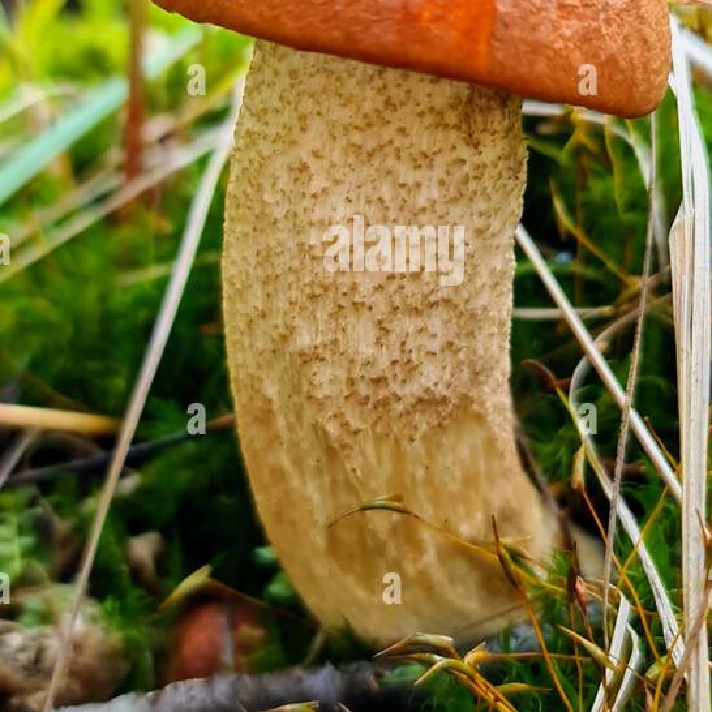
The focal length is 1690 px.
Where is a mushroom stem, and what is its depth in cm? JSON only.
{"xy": [381, 341], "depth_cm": 21.4}
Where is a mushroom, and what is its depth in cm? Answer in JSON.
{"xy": [402, 149], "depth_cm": 20.5}
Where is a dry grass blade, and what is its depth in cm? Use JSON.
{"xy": [699, 537], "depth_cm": 18.8}
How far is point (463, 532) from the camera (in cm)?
22.8
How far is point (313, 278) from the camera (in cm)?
21.1
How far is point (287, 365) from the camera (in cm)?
21.7
